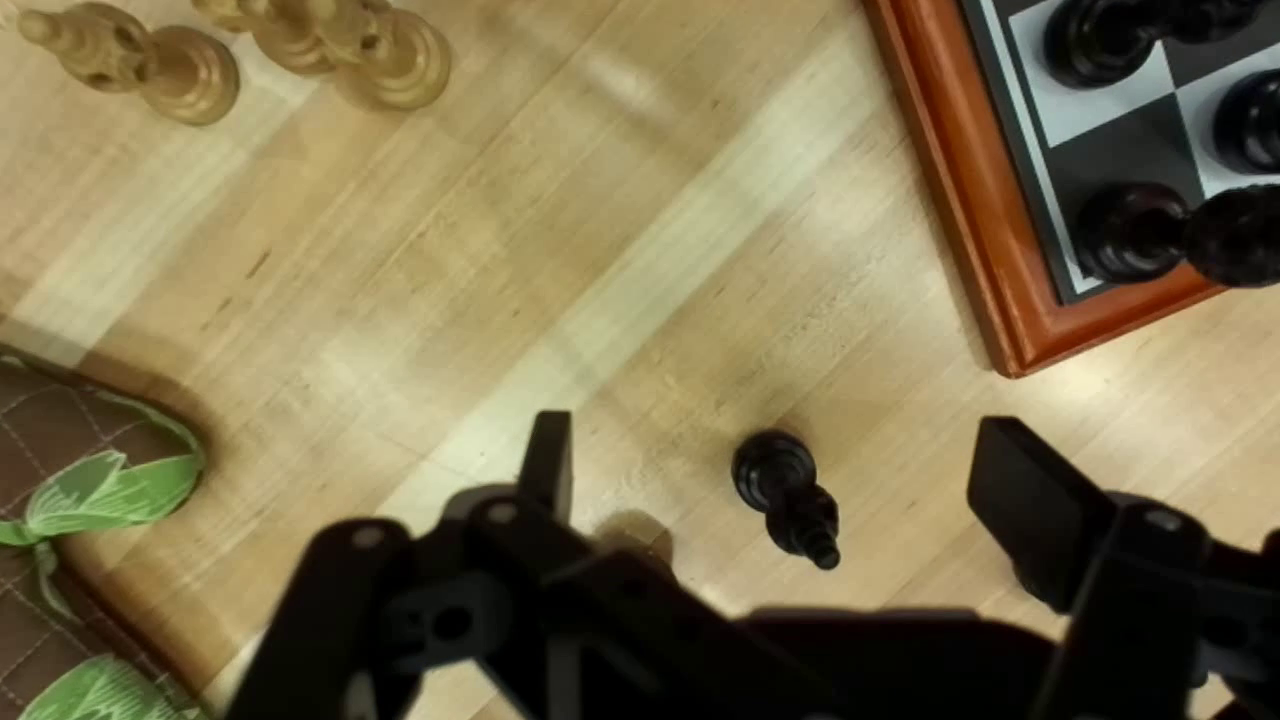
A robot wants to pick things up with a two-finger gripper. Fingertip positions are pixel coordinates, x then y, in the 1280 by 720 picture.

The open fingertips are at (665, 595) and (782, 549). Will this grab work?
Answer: No

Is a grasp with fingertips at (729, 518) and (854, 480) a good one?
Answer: Yes

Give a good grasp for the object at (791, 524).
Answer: [[696, 545], [895, 472]]

